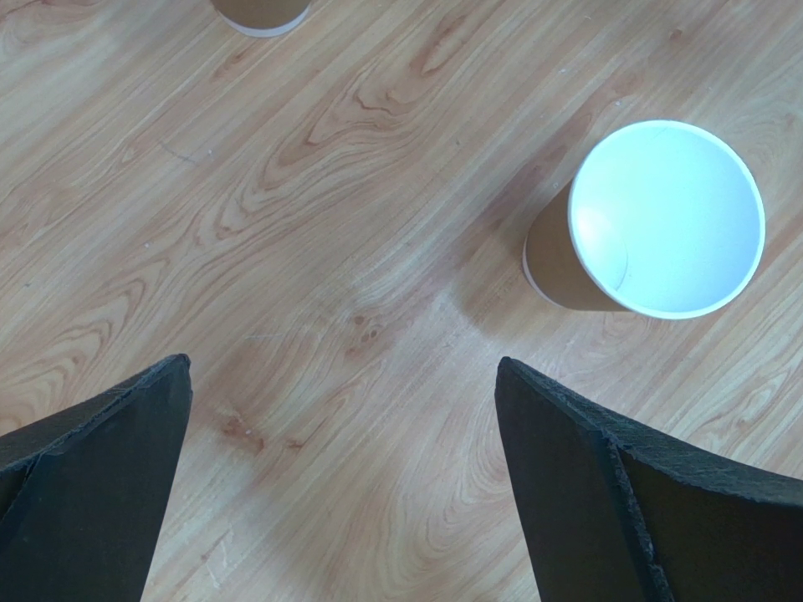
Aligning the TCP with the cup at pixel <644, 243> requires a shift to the right.
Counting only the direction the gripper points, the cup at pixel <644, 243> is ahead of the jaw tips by 14cm.
